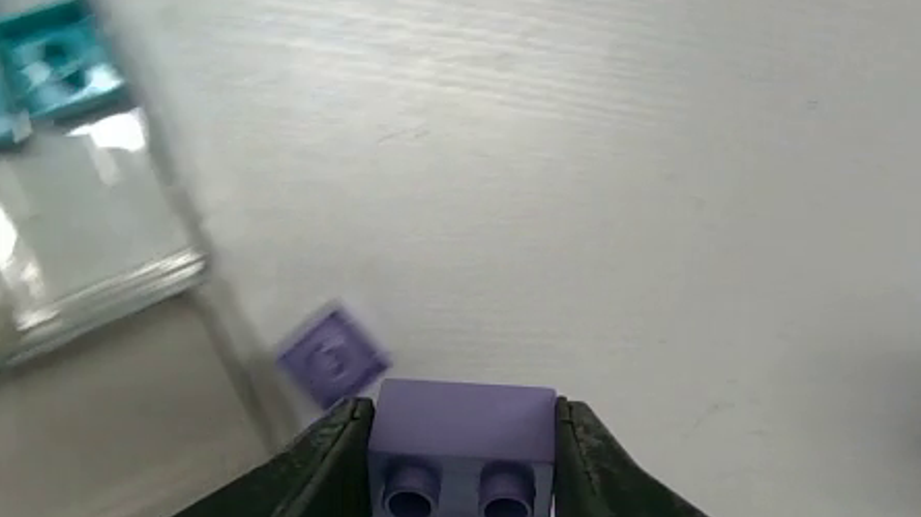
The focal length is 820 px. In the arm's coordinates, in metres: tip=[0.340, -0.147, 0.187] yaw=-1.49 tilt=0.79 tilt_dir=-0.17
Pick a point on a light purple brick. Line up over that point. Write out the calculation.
Light purple brick: pixel (462, 495)
Spot straight below the gripper: (464, 417)
Gap right in the image ≈ -0.002 m
Gap up in the image ≈ -0.011 m
Image right, in the arm's axes = (cos(yaw), sin(yaw)) = (cos(-1.49), sin(-1.49)) = (0.081, -0.997)
Image up, in the arm's axes = (-sin(yaw), cos(yaw)) = (0.997, 0.081)
Move = gap right · image right + gap up · image up = -0.002 · (0.081, -0.997) + (-0.011) · (0.997, 0.081) = (-0.011, 0.001) m
New position = tip + move = (0.340, -0.147) + (-0.011, 0.001) = (0.329, -0.146) m
Length of the move = √((-0.011)² + 0.001²) = 0.011 m
Already lined up (within 0.02 m)? 0.011 < 0.02, so yes
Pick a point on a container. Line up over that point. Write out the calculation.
Container: pixel (54, 245)
Spot straight below the gripper: (464, 417)
Gap right in the image ≈ -0.115 m
Gap up in the image ≈ 0.029 m
Image right, in the arm's axes = (cos(yaw), sin(yaw)) = (cos(-1.49), sin(-1.49)) = (0.081, -0.997)
Image up, in the arm's axes = (-sin(yaw), cos(yaw)) = (0.997, 0.081)
Move = gap right · image right + gap up · image up = -0.115 · (0.081, -0.997) + 0.029 · (0.997, 0.081) = (0.020, 0.117) m
New position = tip + move = (0.340, -0.147) + (0.020, 0.117) = (0.360, -0.030) m
Length of the move = √(0.020² + 0.117²) = 0.119 m
Already lined up (within 0.02 m)? 0.119 ≥ 0.02, so no
